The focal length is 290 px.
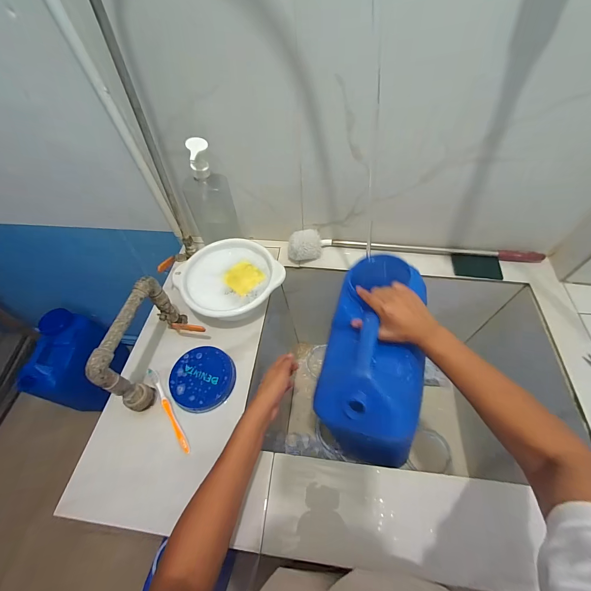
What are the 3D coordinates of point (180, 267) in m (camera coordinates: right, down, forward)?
(-0.246, -0.061, 0.618)

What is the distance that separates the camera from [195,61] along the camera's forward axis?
0.494 meters

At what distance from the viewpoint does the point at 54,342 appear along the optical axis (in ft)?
3.737

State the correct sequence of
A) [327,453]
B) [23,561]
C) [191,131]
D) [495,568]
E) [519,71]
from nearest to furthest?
[495,568] < [519,71] < [191,131] < [327,453] < [23,561]

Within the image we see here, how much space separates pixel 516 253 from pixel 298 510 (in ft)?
2.299

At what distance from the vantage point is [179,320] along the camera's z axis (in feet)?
2.037

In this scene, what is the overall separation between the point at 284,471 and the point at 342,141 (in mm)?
594

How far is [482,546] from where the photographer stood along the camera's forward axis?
39.8 centimetres

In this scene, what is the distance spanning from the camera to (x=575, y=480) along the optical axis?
0.275 m

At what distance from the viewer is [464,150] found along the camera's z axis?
1.698 feet

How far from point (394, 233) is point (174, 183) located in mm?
518

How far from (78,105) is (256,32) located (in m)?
1.002

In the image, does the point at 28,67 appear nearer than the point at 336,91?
No

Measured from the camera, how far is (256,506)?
1.480ft

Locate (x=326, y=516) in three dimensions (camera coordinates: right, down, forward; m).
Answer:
(0.049, 0.351, 0.456)

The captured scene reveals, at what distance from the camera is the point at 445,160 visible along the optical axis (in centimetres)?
53.5

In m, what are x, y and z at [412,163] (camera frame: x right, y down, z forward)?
(0.224, -0.252, 0.548)

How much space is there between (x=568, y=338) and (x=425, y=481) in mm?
407

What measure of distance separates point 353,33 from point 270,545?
764mm

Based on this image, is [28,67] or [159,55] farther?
[28,67]

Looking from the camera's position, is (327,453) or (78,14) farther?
(327,453)

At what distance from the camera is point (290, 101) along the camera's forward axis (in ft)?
1.690

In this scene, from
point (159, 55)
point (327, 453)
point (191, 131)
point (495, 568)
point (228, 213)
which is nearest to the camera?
point (495, 568)
